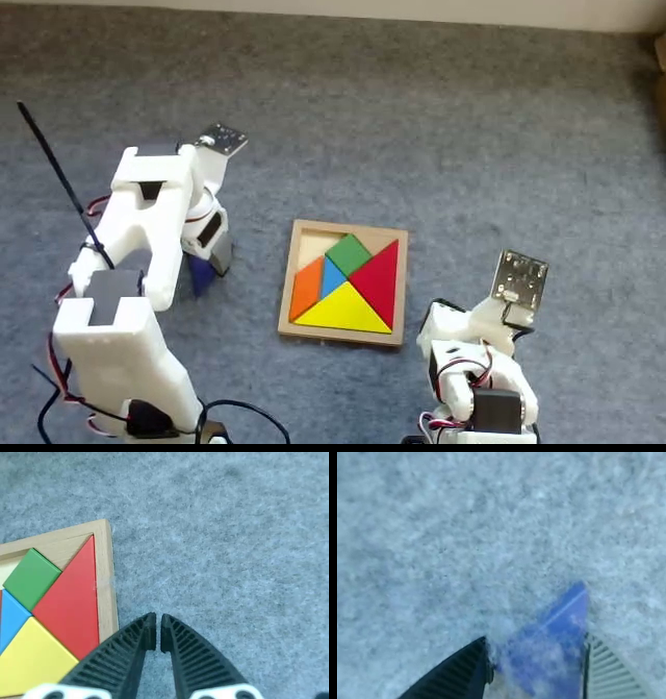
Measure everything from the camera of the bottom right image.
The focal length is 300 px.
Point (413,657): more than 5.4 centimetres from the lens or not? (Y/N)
Y

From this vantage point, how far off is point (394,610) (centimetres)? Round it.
approx. 12 centimetres

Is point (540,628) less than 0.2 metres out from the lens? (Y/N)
Y

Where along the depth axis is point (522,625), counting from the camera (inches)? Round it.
approx. 5 inches

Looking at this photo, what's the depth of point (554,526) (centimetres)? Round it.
approx. 10 centimetres

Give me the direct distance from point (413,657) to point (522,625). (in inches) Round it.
approx. 2 inches

